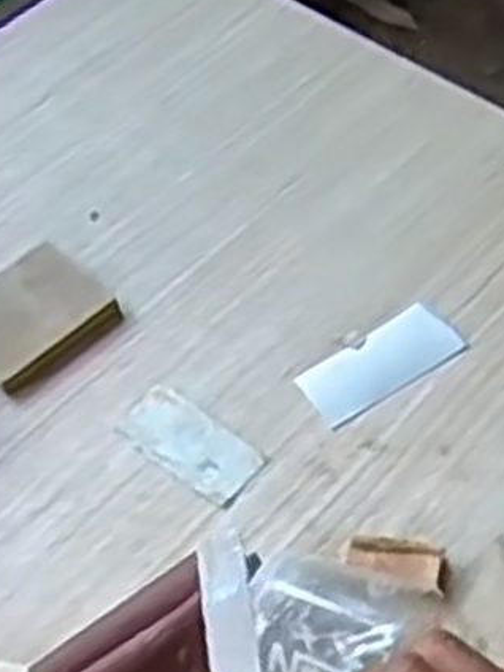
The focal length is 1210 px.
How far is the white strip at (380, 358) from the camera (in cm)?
67.0
